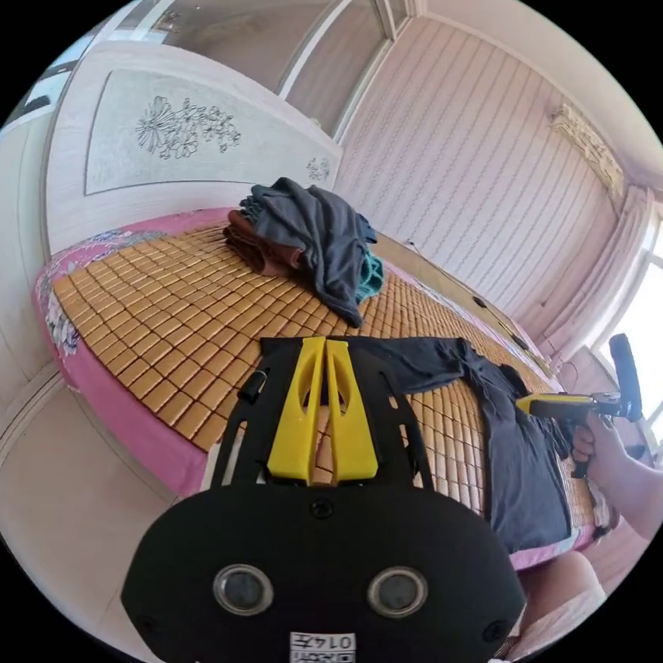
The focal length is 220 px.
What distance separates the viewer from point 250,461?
0.195 feet

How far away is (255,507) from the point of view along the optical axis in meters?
0.043

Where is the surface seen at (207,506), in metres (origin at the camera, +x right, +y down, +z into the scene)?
(-0.034, 0.047, 0.041)

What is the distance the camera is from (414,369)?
41.6cm

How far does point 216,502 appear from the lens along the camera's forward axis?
0.139 ft

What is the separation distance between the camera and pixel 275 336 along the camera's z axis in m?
0.357

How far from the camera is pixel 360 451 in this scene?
0.213 feet

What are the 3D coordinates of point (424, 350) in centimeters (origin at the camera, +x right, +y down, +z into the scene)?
(21.2, 4.3, 47.0)

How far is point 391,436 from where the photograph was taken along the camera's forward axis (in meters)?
0.069

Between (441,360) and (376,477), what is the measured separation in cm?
47.6

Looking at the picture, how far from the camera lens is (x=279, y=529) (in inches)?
1.54

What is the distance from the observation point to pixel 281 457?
0.203ft

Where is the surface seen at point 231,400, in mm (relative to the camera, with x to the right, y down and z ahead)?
(-122, 84, 242)

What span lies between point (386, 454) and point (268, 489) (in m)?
0.039
